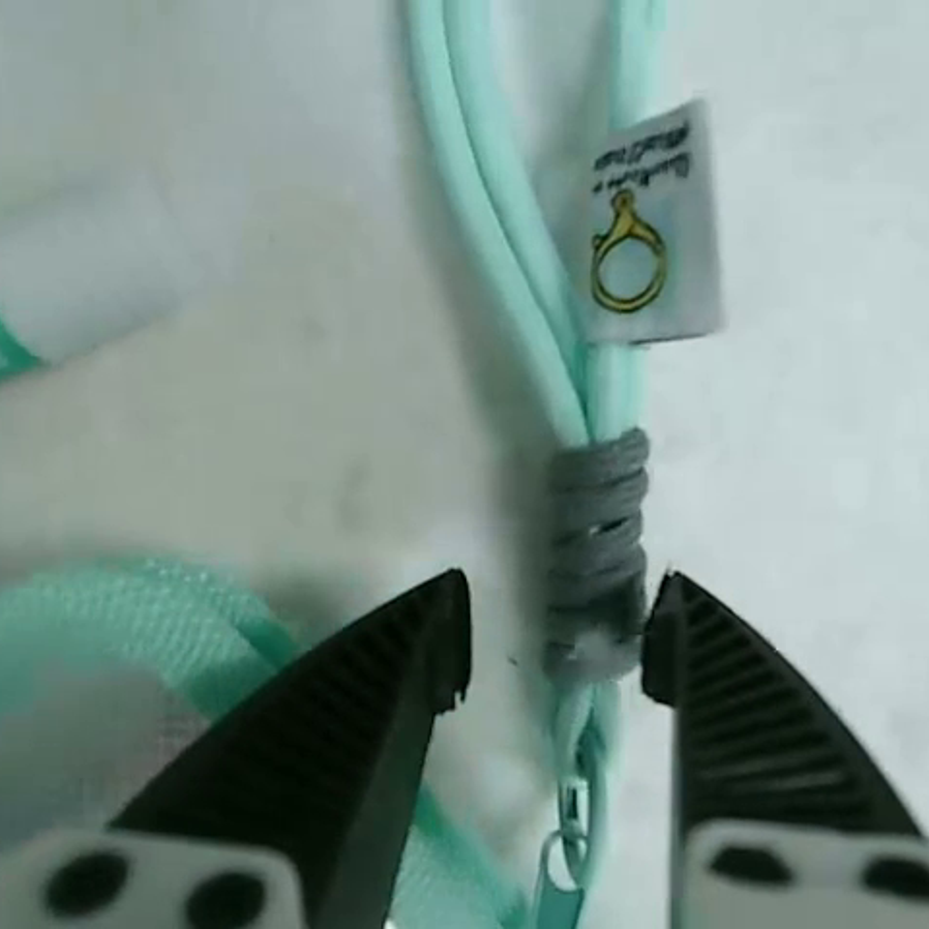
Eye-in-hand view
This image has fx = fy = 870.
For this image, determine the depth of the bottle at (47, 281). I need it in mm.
about 137 mm
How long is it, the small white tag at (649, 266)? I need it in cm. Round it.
about 3 cm
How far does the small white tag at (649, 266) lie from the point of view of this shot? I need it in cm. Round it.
about 13 cm
